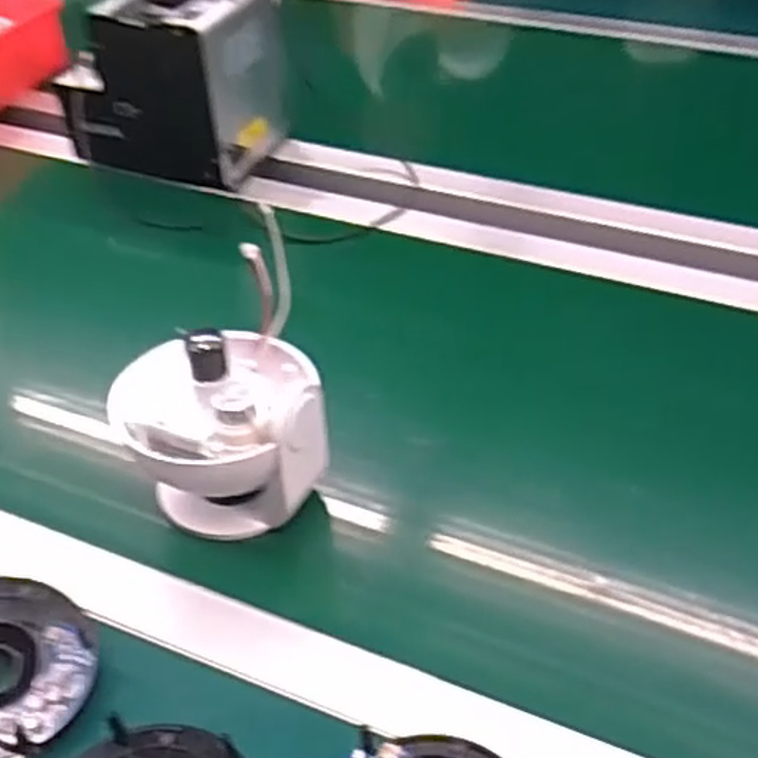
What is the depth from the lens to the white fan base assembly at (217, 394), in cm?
54.0
